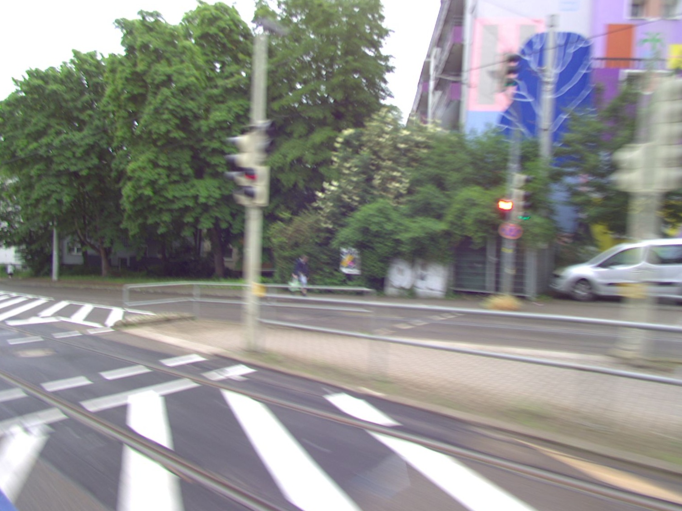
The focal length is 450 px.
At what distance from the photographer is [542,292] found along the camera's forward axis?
13.7 m

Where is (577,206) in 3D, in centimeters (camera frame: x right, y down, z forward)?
(803, -162, 1541)

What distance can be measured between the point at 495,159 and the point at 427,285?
484cm

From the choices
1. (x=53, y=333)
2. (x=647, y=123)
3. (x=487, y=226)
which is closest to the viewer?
(x=647, y=123)

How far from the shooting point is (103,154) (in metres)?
31.4

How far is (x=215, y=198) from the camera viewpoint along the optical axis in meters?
25.2

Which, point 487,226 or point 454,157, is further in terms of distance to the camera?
point 454,157

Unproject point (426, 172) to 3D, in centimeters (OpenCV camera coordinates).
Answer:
(341, -322, 1800)

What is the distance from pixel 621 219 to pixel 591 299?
4.16 metres

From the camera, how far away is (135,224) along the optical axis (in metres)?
29.0

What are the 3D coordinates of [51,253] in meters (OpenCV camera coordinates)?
(-25.18, -0.19, 39.17)

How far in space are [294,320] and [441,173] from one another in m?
9.40

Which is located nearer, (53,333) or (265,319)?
(53,333)

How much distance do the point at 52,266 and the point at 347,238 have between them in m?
37.9

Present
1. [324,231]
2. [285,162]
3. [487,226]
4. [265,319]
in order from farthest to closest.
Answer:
[285,162]
[324,231]
[487,226]
[265,319]

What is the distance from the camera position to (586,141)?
14656 millimetres

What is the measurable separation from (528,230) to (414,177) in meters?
5.12

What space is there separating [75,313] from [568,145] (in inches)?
630

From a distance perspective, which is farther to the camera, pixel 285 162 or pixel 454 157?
pixel 285 162

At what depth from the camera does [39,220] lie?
38.3 meters

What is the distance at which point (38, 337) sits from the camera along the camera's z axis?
8481 mm

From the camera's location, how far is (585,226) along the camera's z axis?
1788cm

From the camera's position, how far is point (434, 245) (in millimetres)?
15607
